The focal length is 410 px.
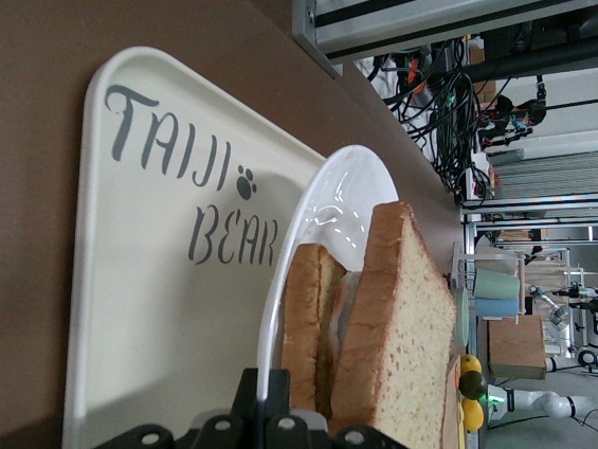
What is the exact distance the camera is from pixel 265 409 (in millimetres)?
129

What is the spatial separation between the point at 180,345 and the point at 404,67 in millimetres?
507

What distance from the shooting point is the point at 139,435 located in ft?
0.349

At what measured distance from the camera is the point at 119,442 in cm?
10.6

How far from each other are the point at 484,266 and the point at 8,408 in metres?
1.153

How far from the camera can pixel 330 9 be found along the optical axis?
31.7cm

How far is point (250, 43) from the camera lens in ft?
0.837

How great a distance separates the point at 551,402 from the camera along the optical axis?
91.25 inches

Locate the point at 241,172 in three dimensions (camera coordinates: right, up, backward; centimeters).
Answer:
(-3.3, 3.0, -23.6)

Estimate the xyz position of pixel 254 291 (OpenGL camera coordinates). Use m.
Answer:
(-0.027, -0.040, -0.242)

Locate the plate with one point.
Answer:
[319,207]

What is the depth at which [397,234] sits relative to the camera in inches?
7.92

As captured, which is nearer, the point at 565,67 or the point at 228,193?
the point at 228,193

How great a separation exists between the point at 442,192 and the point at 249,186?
2.890 feet

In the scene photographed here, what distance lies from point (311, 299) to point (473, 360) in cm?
107.2

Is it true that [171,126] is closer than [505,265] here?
Yes

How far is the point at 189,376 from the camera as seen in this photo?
18.9 cm
